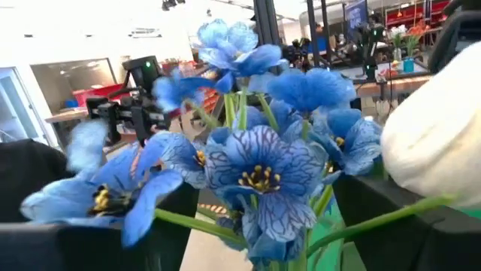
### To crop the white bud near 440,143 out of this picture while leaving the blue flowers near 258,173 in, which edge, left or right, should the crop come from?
Right.

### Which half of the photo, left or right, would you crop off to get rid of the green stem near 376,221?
Right.

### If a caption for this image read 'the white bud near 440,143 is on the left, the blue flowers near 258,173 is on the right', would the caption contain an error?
Yes.

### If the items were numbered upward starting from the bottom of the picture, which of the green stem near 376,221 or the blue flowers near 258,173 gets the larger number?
The blue flowers.

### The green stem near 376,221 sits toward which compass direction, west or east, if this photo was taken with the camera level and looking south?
West.

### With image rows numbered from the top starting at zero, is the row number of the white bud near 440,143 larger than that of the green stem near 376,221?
No.

